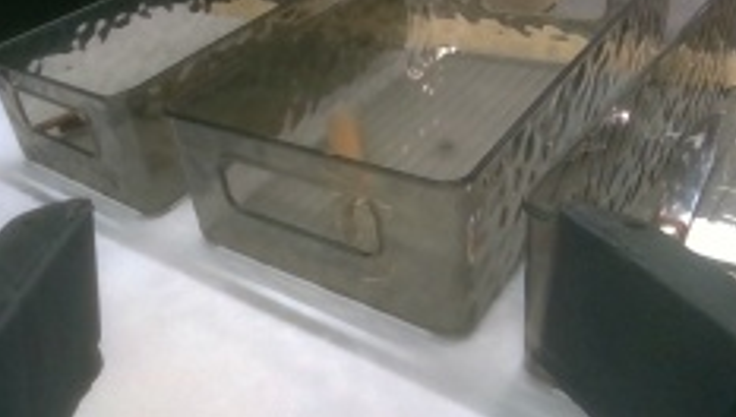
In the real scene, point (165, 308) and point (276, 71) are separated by 14.3 cm, point to point.
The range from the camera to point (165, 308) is 31.1 cm.
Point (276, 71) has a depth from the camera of 37.1 cm.
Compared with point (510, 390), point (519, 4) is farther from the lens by 20.7 cm.
